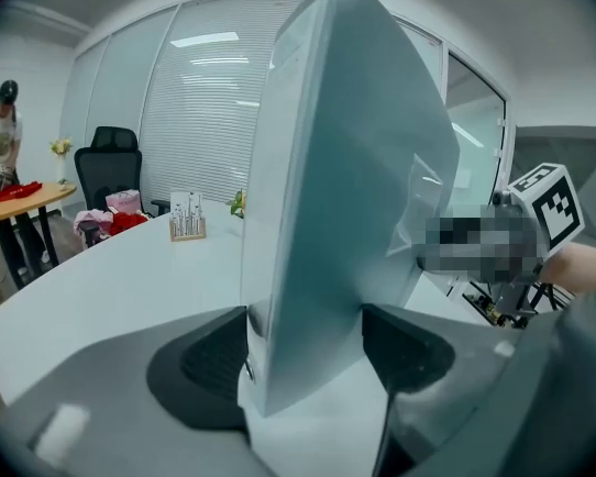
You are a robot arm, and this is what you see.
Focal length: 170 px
From the camera's viewpoint, the closer of the surface at (223, 296) and the surface at (206, 191) is the surface at (223, 296).
The depth of the surface at (199, 156) is 0.93 m.
The distance from the camera to the surface at (188, 268) is 0.32 m.
By my estimate, the surface at (167, 273) is 0.29 m from the camera.
In this image, the depth of the surface at (208, 140) is roughly 0.89 m.
